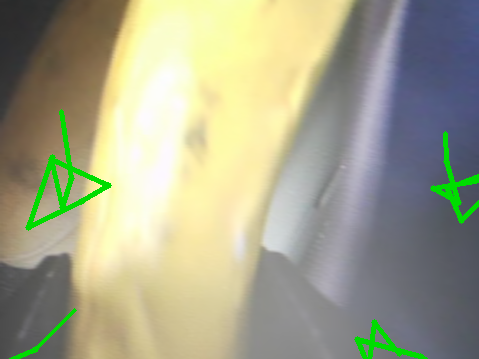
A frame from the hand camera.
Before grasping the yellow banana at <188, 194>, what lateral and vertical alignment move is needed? Right 0.4 cm, up 3.1 cm
